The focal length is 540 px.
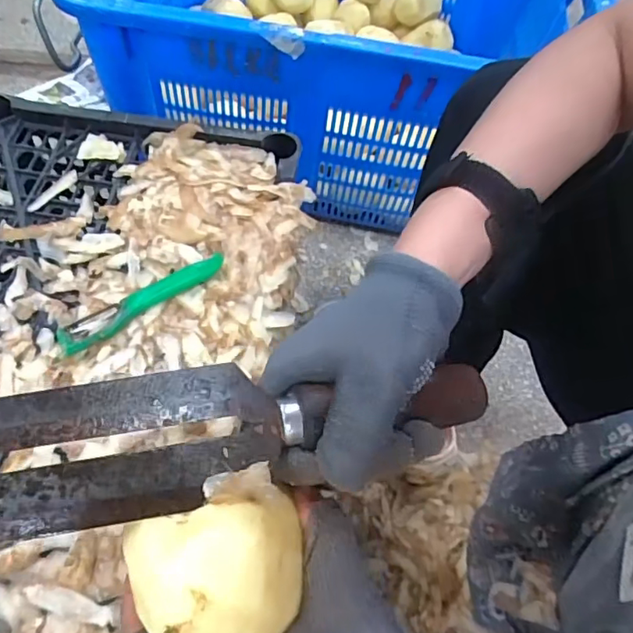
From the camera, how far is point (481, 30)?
35.37 inches

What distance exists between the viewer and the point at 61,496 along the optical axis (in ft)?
0.643

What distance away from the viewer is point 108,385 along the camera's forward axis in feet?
0.732

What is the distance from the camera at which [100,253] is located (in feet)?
1.618

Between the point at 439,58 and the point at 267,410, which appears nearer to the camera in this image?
the point at 267,410

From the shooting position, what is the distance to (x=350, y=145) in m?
0.701

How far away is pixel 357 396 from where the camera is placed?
0.731 feet

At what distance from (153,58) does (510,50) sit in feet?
2.041

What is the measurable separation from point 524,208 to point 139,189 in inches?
15.42

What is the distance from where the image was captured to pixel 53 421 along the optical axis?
0.680 feet

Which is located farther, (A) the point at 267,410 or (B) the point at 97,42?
(B) the point at 97,42

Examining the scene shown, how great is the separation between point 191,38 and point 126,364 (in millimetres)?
382

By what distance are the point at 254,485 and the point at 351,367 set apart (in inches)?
2.41

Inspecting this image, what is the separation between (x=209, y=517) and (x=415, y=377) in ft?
0.327

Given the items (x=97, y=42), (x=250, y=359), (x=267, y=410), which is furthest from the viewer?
(x=97, y=42)

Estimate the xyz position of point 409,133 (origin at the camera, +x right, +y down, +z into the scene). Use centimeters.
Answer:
(11.5, -23.0, 66.5)

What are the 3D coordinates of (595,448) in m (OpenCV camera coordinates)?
(0.202, 0.095, 0.425)

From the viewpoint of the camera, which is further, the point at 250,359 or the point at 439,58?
the point at 439,58

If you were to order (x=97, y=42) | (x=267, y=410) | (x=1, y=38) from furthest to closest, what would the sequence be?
(x=1, y=38) > (x=97, y=42) > (x=267, y=410)

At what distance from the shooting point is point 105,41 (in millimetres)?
605

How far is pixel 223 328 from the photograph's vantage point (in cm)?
45.8

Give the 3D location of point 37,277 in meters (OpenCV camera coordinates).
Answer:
(-0.259, -0.036, 0.478)

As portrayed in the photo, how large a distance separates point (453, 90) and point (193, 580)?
1.836 ft
